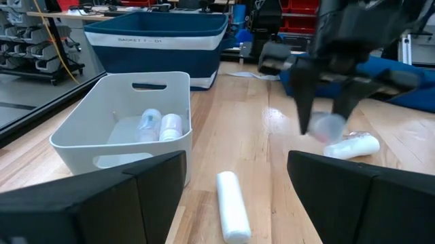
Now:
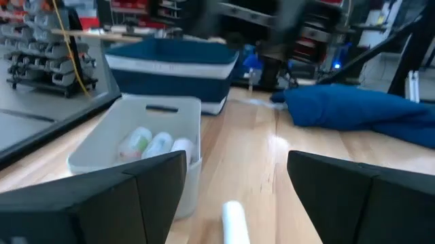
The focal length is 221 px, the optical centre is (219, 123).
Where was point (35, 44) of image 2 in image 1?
[11, 29]
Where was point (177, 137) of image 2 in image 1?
[166, 113]
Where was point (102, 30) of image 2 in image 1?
[82, 10]
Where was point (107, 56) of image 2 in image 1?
[87, 33]
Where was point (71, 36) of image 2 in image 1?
[49, 19]
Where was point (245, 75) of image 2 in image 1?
[235, 49]
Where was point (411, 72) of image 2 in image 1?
[404, 34]
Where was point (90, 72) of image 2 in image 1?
[75, 57]
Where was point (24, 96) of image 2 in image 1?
[7, 86]
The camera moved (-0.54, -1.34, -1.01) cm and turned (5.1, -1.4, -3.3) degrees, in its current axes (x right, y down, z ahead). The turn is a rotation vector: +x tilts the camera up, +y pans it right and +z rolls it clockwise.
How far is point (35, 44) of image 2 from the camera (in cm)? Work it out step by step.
In image 1: (11, 29)
Lens distortion: small
With the camera's turn undone = (11, 29) rotated by (-5.1, 1.4, 3.3) degrees = (33, 42)
Disparity in x = 33 − 35 = -2 px, too small to triangulate
Estimated depth ≈ 243.6 cm
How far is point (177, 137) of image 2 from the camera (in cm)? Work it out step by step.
In image 1: (166, 113)
Lens distortion: small
With the camera's turn undone = (166, 113) rotated by (-5.1, 1.4, 3.3) degrees = (172, 130)
Disparity in y = 130 − 137 = -7 px, too small to triangulate
Estimated depth ≈ 41.1 cm
